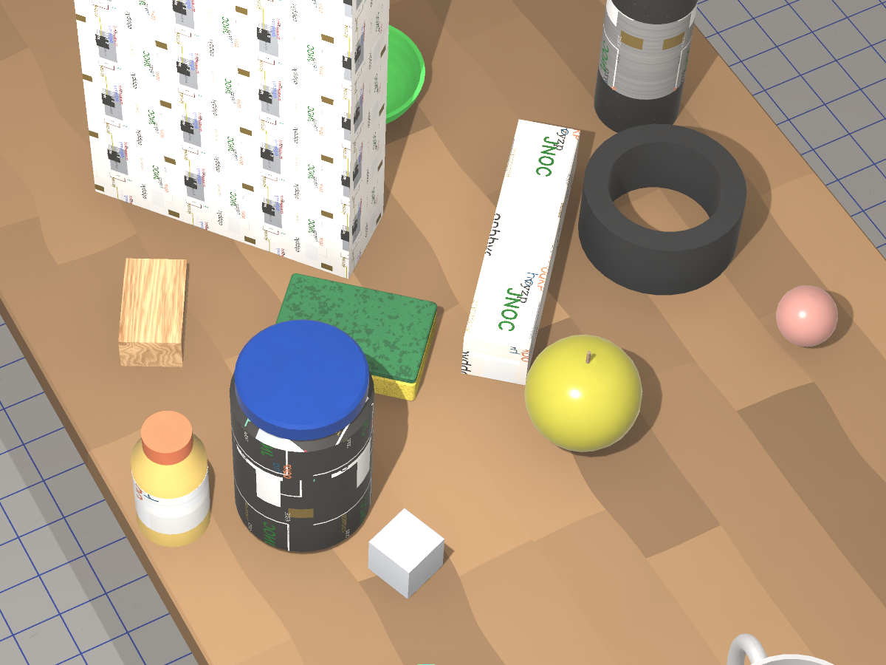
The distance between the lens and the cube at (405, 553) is 5.2 feet.
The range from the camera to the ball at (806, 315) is 5.5 feet.
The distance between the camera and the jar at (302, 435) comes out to 4.9 feet.
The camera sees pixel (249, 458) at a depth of 5.0 feet.
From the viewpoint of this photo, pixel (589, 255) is 5.7 feet away.
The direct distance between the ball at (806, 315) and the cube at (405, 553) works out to 1.0 feet.
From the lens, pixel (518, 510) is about 5.3 feet away.
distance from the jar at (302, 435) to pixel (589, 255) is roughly 1.0 feet
